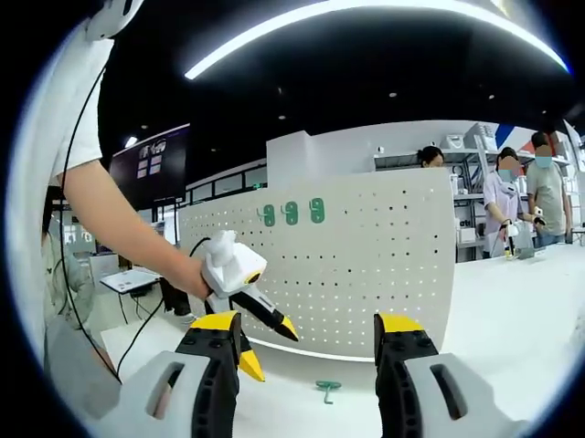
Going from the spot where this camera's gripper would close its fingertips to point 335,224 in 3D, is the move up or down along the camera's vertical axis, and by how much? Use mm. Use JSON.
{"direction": "up", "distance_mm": 55}

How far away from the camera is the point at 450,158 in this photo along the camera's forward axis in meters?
1.98

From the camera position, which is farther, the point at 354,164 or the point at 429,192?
the point at 354,164

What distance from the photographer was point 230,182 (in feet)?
14.03

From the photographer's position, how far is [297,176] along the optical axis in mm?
2890

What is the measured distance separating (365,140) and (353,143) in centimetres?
19.3

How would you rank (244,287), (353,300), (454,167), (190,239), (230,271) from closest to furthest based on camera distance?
(230,271), (244,287), (353,300), (190,239), (454,167)

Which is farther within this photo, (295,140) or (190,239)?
(295,140)

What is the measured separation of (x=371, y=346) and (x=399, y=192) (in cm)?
29.5

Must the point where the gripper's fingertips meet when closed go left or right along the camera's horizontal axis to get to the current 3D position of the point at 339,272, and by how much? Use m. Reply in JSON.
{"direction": "right", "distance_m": 0.054}

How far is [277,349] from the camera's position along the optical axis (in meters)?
0.39

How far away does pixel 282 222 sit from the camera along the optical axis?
378 millimetres

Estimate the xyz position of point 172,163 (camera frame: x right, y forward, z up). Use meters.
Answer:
(-0.542, 0.641, 0.249)

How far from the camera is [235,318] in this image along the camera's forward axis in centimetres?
10.1

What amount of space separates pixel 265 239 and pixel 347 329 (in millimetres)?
248

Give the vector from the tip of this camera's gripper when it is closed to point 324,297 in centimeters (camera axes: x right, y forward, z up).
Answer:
(2.9, 22.0, -8.6)

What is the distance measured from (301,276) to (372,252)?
143mm

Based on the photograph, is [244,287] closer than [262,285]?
Yes

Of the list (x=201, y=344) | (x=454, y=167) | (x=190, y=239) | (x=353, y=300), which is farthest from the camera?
(x=454, y=167)

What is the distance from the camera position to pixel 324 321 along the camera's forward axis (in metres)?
0.35

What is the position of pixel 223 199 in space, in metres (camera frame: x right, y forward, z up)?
(-0.195, 0.445, 0.060)

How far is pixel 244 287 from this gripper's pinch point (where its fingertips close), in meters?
0.17

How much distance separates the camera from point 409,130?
2359mm

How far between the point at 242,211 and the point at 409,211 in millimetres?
338

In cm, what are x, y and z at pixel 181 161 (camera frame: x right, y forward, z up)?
(-49.3, 64.4, 25.1)

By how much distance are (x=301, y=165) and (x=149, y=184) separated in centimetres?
243.0

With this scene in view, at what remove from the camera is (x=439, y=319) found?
25.9cm
